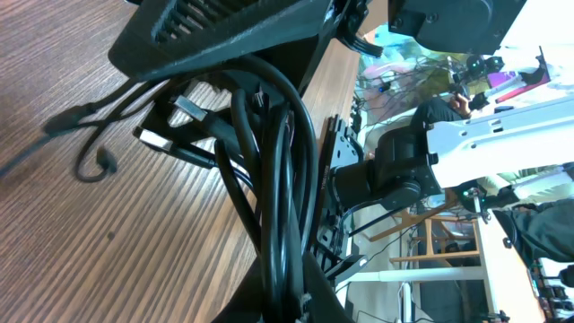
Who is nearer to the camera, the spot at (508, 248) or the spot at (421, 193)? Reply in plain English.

The spot at (421, 193), I think.

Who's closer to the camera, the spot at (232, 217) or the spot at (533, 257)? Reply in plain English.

That's the spot at (232, 217).

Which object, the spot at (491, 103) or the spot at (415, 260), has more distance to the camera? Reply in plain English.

The spot at (415, 260), I'd say.

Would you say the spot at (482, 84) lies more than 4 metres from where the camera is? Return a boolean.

false

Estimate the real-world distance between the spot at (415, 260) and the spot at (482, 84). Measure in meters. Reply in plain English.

Roughly 1.40 metres in a straight line.

